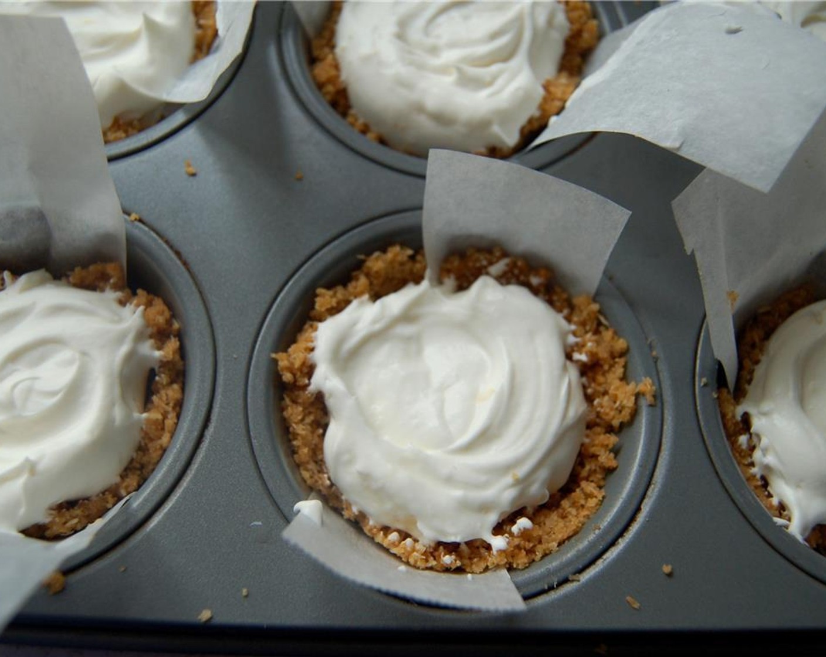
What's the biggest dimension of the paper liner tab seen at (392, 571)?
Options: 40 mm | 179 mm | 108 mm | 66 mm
40 mm
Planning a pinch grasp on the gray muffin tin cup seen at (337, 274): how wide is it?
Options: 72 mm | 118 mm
72 mm
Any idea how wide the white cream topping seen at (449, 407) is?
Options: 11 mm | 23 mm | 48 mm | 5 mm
48 mm
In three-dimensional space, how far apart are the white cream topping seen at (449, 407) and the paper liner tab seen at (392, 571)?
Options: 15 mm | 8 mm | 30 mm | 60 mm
30 mm
